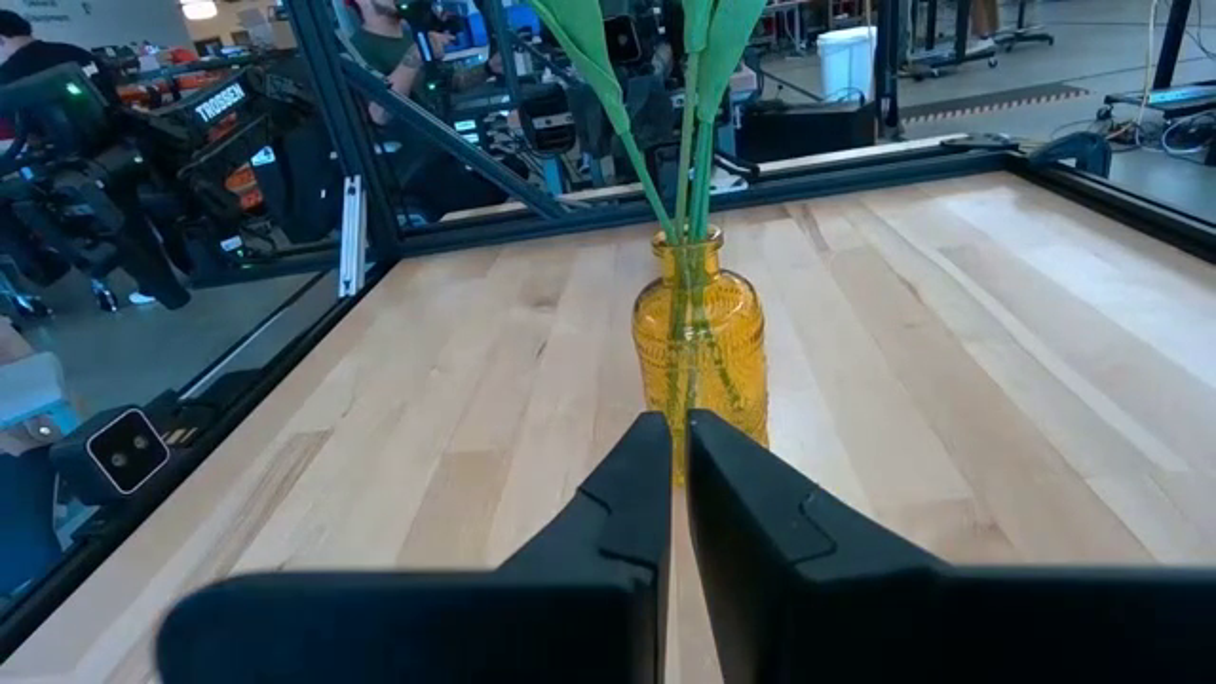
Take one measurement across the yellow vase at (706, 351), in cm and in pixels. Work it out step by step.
True size ≈ 5.9 cm
Endpoints: (641, 365), (762, 341)
Size in pixels = √((762 - 641)² + (365 - 341)²) = 123 px
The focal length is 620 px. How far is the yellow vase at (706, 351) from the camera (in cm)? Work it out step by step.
Distance from the camera = focal length · true size / size in pixels = 620 · 5.9 / 123 = 29.7 cm
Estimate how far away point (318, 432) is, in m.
0.449
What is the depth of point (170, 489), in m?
0.417
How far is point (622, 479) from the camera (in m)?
0.077
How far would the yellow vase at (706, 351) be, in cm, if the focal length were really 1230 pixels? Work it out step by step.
Distance from the camera = focal length · true size / size in pixels = 1230 · 5.9 / 123 = 59.0 cm
